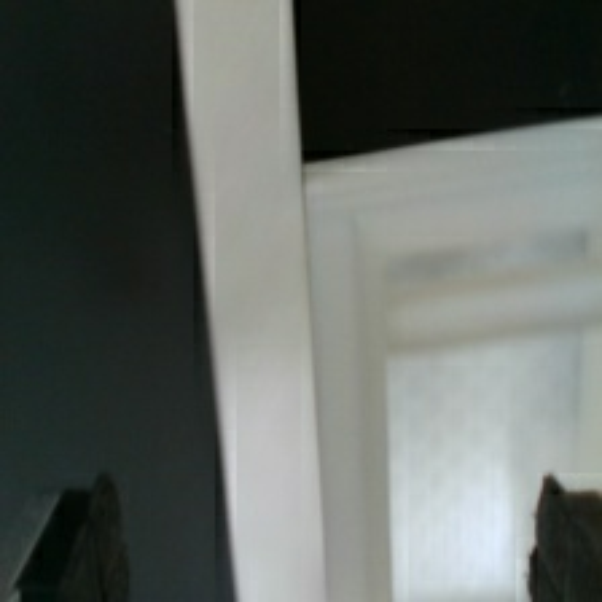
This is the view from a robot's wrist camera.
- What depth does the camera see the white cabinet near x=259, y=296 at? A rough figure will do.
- 4 inches
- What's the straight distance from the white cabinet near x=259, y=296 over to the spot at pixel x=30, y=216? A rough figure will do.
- 3 inches
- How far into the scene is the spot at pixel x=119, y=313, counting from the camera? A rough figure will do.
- 5 inches
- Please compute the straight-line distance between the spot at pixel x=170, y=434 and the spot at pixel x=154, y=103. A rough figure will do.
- 2 inches
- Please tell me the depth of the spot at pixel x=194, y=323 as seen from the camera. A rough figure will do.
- 5 inches
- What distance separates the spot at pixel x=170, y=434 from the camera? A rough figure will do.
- 5 inches
